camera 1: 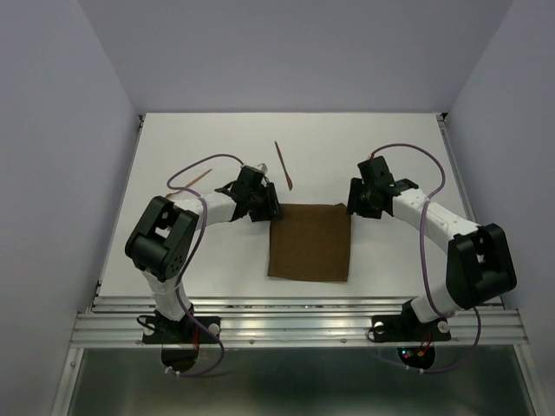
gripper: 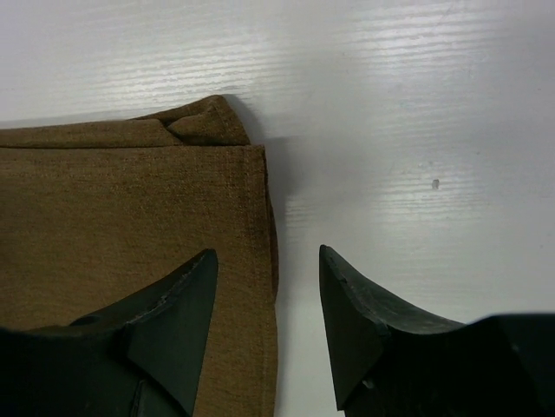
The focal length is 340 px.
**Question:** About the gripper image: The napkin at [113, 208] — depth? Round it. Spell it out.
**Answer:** twenty centimetres

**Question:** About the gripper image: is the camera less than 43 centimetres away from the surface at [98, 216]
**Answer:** yep

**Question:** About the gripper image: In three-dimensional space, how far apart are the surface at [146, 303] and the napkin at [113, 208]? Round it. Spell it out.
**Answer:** fourteen centimetres

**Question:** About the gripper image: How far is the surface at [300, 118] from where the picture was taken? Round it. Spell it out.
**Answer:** eighteen centimetres

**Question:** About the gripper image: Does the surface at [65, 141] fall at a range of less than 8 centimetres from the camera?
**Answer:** nope

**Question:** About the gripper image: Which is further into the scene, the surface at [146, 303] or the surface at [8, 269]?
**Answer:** the surface at [8, 269]

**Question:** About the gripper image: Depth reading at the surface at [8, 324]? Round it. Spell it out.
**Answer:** twenty-six centimetres

